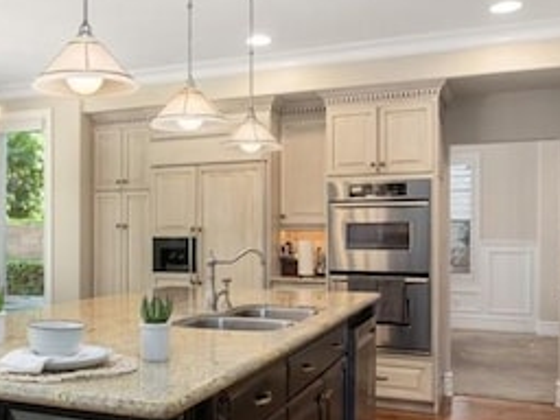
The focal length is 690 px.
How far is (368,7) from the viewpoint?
4.39 m

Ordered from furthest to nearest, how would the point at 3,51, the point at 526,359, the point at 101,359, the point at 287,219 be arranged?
1. the point at 526,359
2. the point at 287,219
3. the point at 3,51
4. the point at 101,359

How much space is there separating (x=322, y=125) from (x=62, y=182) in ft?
7.58

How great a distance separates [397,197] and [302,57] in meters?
1.27

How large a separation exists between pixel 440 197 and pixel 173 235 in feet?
6.95

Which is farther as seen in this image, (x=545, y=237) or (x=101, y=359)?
(x=545, y=237)

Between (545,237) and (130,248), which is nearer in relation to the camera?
(130,248)

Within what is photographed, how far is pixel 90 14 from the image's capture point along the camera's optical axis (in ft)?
13.8

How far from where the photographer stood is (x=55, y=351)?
1.73 meters

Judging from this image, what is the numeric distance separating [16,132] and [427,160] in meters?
3.66

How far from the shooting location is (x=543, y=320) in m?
9.31

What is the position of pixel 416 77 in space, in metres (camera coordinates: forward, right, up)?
(5.14, 0.93, 0.93)

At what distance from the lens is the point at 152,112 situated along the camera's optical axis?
583 cm

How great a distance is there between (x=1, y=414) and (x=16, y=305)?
448 cm

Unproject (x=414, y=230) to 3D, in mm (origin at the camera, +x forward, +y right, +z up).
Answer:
(5198, 939, -158)

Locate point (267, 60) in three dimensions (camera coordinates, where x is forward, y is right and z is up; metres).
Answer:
(5.40, -0.12, 1.15)

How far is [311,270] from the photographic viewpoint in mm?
5641

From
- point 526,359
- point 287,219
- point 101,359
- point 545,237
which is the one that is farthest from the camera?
point 545,237

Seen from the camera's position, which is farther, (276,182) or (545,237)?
(545,237)

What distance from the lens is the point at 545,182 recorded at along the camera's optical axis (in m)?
8.95

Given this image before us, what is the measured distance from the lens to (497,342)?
28.3 feet

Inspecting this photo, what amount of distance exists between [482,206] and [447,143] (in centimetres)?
422

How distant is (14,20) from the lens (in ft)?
14.0
